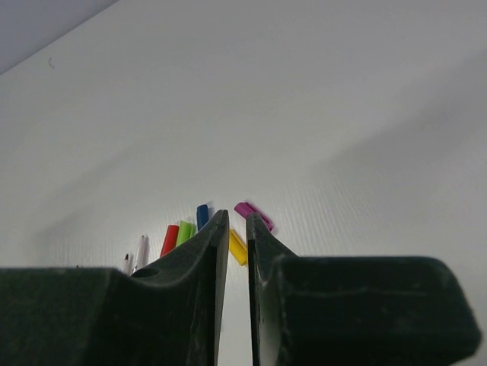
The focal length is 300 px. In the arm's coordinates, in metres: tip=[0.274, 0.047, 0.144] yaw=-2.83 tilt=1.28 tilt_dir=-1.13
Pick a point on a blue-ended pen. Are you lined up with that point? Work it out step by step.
Blue-ended pen: at (202, 211)
Going straight down, the gripper lands at: (303, 250)
Gap right in the picture ≈ -0.100 m
Gap up in the picture ≈ 0.043 m
Picture right, in the arm's axes = (cos(yaw), sin(yaw)) = (cos(-2.83), sin(-2.83)) = (-0.952, -0.307)
Picture up, in the arm's axes = (-sin(yaw), cos(yaw)) = (0.307, -0.952)
Move = gap right * picture right + gap up * picture up = -0.100 * (-0.952, -0.307) + 0.043 * (0.307, -0.952) = (0.108, -0.010) m
New position = tip + move = (0.274, 0.047) + (0.108, -0.010) = (0.382, 0.037) m
Length of the move = sqrt(0.108^2 + (-0.010)^2) = 0.108 m
Lined up (within 0.02 m)? 0.108 >= 0.02, so no
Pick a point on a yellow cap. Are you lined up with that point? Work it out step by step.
Yellow cap: at (237, 248)
Going straight down, the gripper lands at: (303, 250)
Gap right in the picture ≈ -0.063 m
Gap up in the picture ≈ 0.006 m
Picture right, in the arm's axes = (cos(yaw), sin(yaw)) = (cos(-2.83), sin(-2.83)) = (-0.952, -0.307)
Picture up, in the arm's axes = (-sin(yaw), cos(yaw)) = (0.307, -0.952)
Move = gap right * picture right + gap up * picture up = -0.063 * (-0.952, -0.307) + 0.006 * (0.307, -0.952) = (0.062, 0.014) m
New position = tip + move = (0.274, 0.047) + (0.062, 0.014) = (0.336, 0.061) m
Length of the move = sqrt(0.062^2 + 0.014^2) = 0.064 m
Lined up (within 0.02 m)? 0.064 >= 0.02, so no
